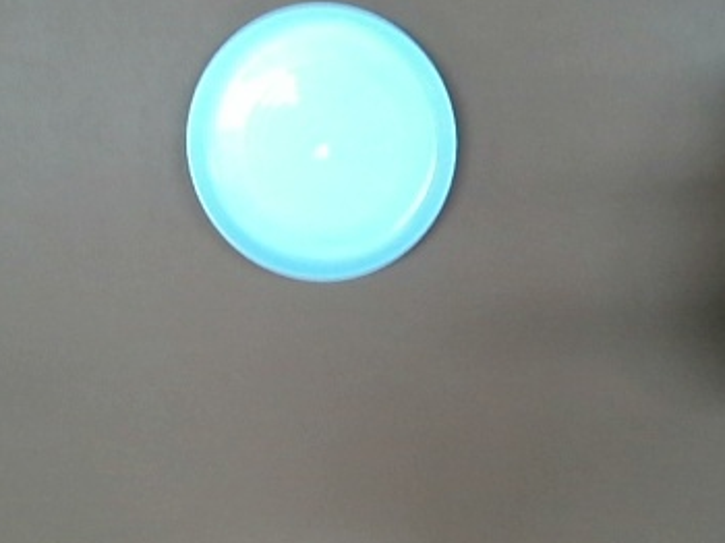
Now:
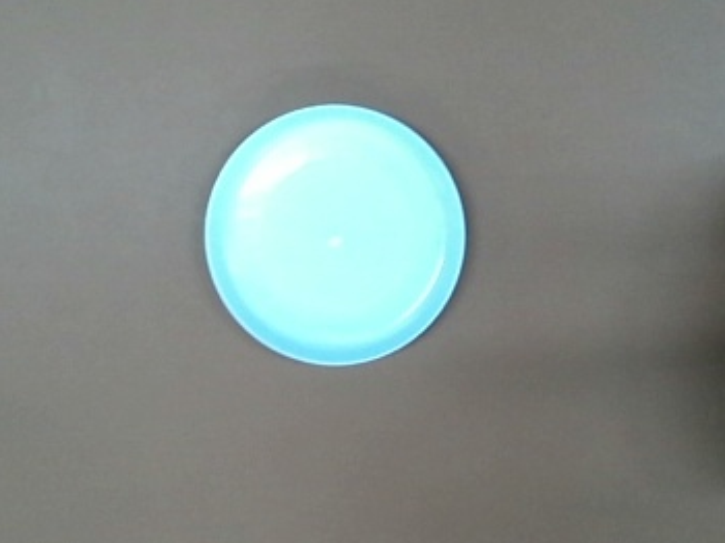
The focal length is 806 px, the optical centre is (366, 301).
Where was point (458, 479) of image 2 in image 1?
[453, 394]
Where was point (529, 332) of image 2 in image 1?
[524, 243]
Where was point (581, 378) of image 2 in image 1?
[577, 289]
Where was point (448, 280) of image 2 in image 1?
[440, 189]
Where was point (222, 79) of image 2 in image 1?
out of view
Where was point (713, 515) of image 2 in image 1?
[711, 427]
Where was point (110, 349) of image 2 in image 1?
[95, 266]
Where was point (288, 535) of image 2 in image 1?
[282, 453]
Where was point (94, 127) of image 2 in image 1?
[67, 33]
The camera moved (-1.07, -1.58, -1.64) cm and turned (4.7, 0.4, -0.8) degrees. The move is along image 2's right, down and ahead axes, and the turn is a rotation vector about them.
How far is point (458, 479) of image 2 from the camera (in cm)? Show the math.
In image 1: (453, 394)
Lens distortion: small
Corrected for the turn = (453, 394) rotated by (-4.7, -0.4, 0.8) degrees = (447, 463)
Disparity in y = 463 - 479 = -16 px
Pixels from centre = 463 - 301 = 162 px
Depth = (focal length * move down - pixels from centre * move ahead) / disparity = (806 * (-1.58) - 162 * (-1.64)) / (-16) = (-1273.48 - (-265.68)) / (-16) = -1007.8 / (-16) = 63.0 cm
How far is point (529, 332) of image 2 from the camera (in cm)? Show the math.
In image 1: (524, 243)
Lens distortion: small
Corrected for the turn = (524, 243) rotated by (-4.7, -0.4, 0.8) degrees = (518, 311)
Disparity in y = 311 - 332 = -21 px
Pixels from centre = 311 - 301 = 10 px
Depth = (focal length * move down - pixels from centre * move ahead) / disparity = (806 * (-1.58) - 10 * (-1.64)) / (-21) = (-1273.48 - (-16.4)) / (-21) = -1257.08 / (-21) = 59.9 cm
